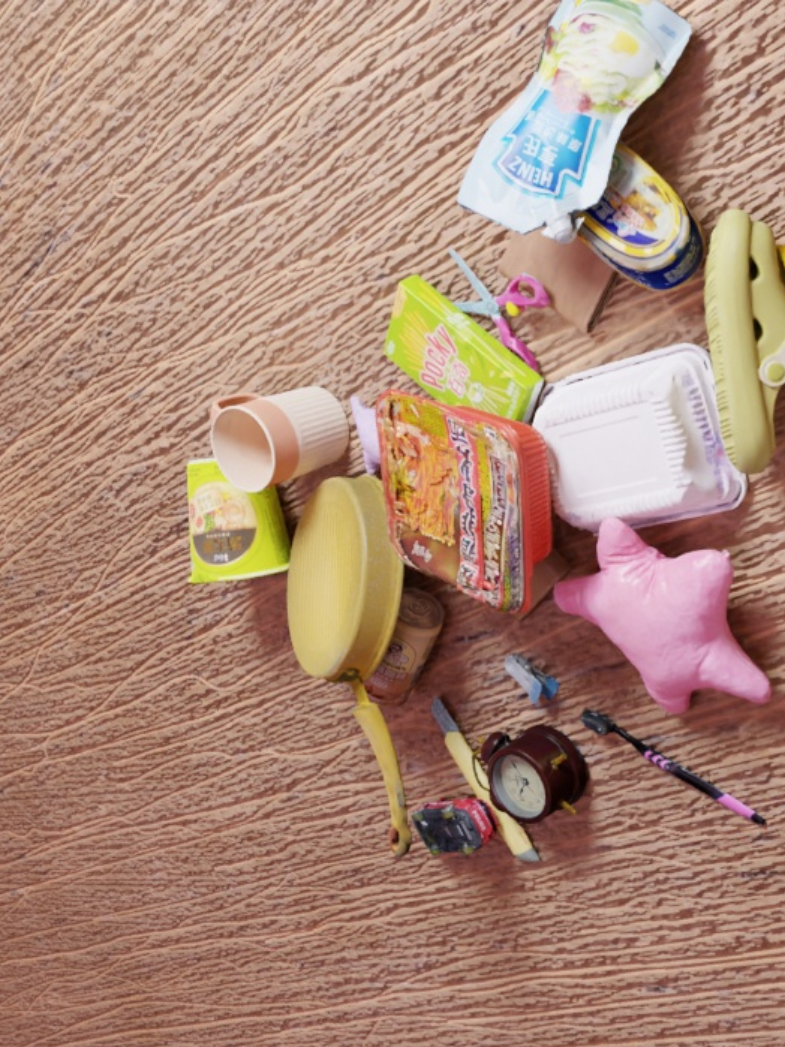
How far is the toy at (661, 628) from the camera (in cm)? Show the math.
Edges: (598, 531), (769, 698)
Real size across the line of sight ≈ 19.2 cm
Apparent size = √((769 − 598)² + (698 − 531)²) = 239 px
Focal length ≈ 1370 px
Distance = focal length × real size / apparent size = 1370 × 19.2 / 239 = 110.1 cm
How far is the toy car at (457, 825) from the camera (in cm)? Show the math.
Edges: (412, 825), (494, 825)
Real size across the line of sight ≈ 8.1 cm
Apparent size = 494 − 412 = 82 px
Distance = focal length × real size / apparent size = 1370 × 8.1 / 82 = 135.3 cm
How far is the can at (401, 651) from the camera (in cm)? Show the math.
Edges: (429, 593), (386, 701)
Real size across the line of sight ≈ 11.2 cm
Apparent size = √((429 − 386)² + (701 − 593)²) = 116 px
Distance = focal length × real size / apparent size = 1370 × 11.2 / 116 = 132.3 cm
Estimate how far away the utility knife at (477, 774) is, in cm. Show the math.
Edges: (431, 704), (531, 862)
Real size across the line of sight ≈ 18.3 cm
Apparent size = √((531 − 431)² + (862 − 704)²) = 187 px
Distance = focal length × real size / apparent size = 1370 × 18.3 / 187 = 134.1 cm
